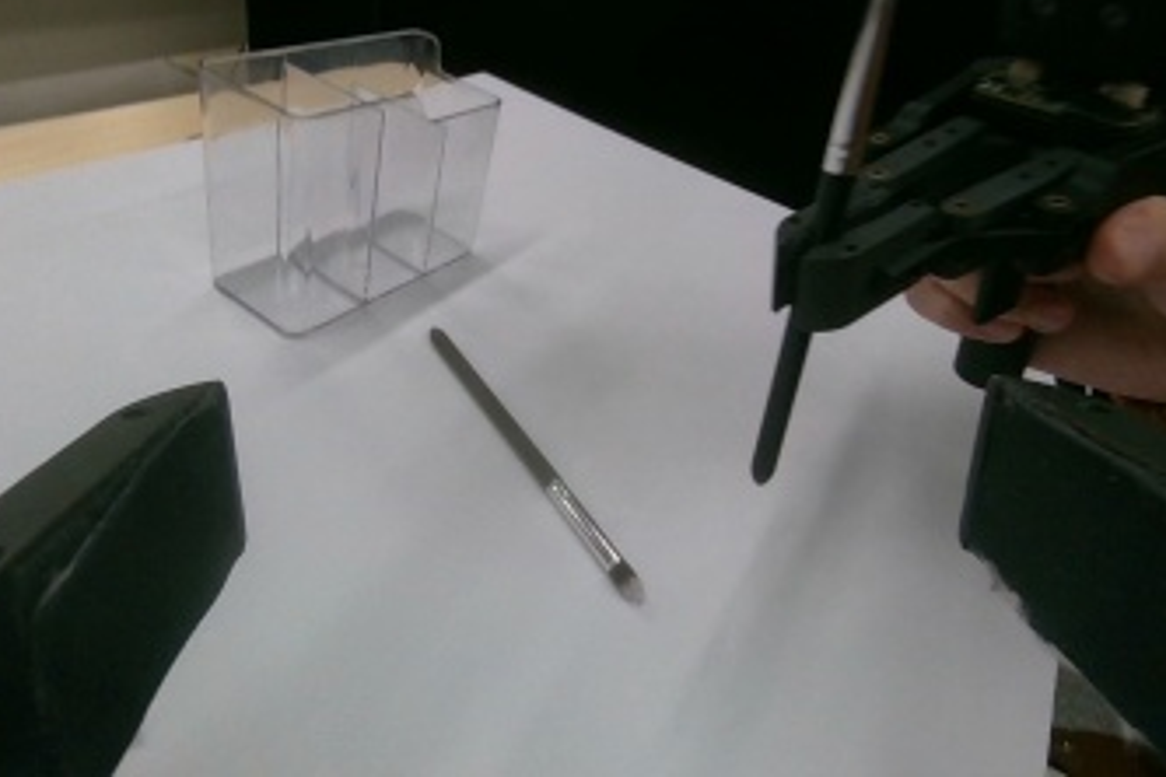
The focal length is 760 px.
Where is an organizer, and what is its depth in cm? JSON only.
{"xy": [348, 131], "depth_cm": 28.9}
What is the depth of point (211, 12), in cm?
149.1
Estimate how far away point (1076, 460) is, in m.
0.073
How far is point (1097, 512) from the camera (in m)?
0.071
